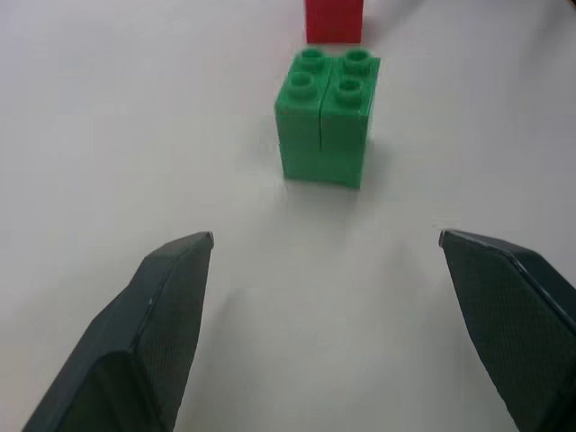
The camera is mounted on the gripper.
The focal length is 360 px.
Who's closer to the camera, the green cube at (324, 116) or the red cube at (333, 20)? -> The green cube
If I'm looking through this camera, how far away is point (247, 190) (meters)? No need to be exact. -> 0.14 meters
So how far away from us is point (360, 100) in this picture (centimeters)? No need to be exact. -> 12 centimeters
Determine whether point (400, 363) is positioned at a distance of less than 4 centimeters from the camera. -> No
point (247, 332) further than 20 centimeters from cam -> No
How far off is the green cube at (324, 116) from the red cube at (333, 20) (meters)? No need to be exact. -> 0.10 meters
